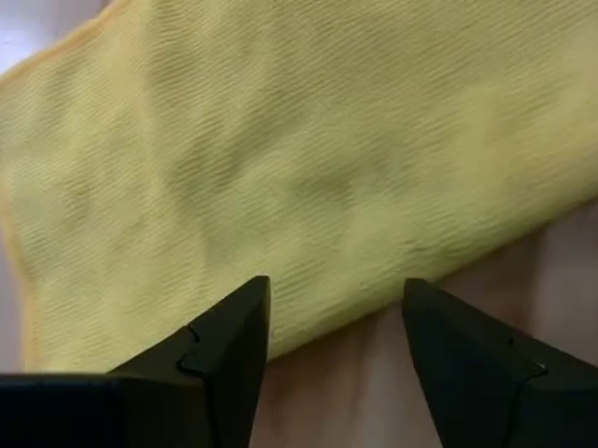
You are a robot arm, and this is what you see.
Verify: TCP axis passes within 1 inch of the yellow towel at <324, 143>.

No

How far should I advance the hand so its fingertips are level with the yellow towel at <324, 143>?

3.9 centimeters

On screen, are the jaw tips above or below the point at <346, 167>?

Below

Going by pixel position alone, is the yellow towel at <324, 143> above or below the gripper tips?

Above

